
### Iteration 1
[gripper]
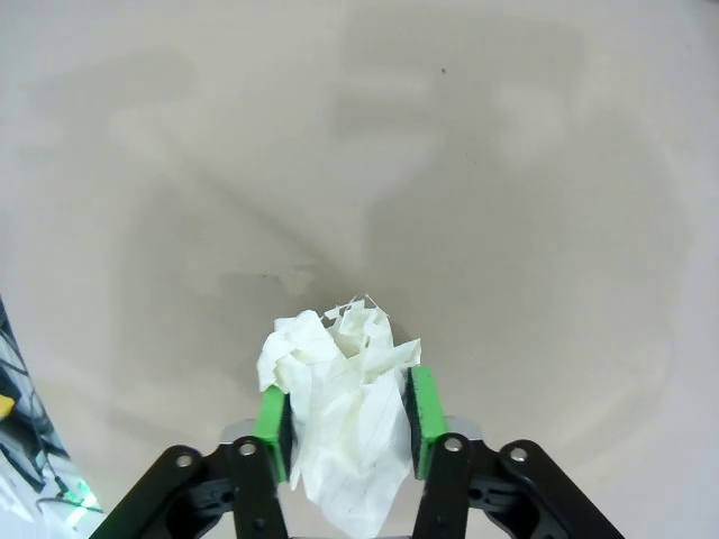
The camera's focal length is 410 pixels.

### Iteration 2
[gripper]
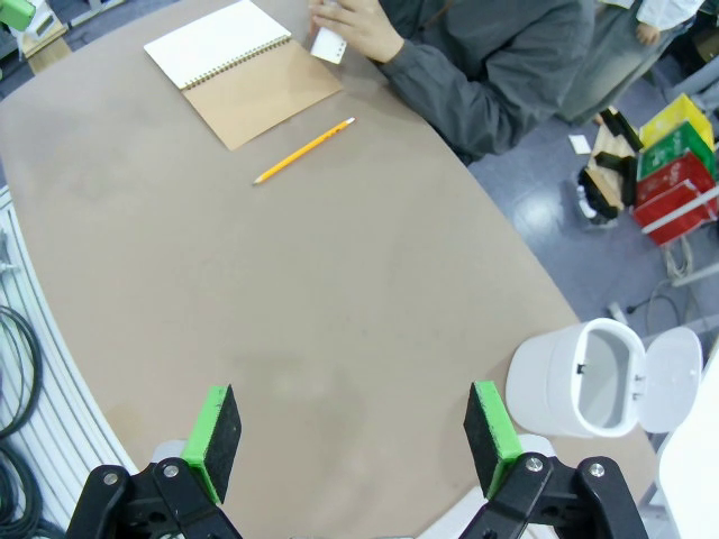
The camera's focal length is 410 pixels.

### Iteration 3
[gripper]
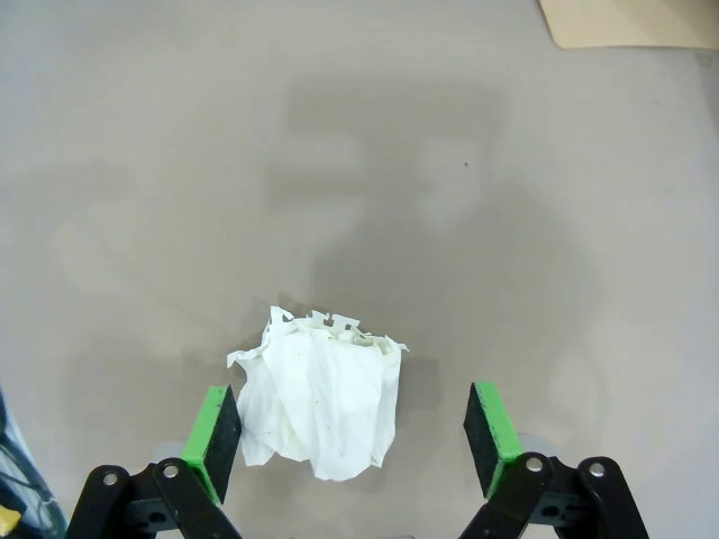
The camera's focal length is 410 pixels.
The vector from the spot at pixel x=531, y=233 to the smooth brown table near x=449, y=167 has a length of 4.0 centimetres.
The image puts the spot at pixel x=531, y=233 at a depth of 14.5 centimetres.
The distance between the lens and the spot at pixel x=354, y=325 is 15.1 centimetres.
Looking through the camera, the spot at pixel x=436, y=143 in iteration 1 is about 13.0 centimetres away.
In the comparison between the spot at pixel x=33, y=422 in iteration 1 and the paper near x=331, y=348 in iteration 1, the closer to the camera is the paper near x=331, y=348 in iteration 1.
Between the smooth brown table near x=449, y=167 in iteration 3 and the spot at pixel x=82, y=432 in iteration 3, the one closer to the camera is the smooth brown table near x=449, y=167 in iteration 3.
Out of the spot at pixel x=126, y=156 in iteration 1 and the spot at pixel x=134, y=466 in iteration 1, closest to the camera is the spot at pixel x=126, y=156 in iteration 1.
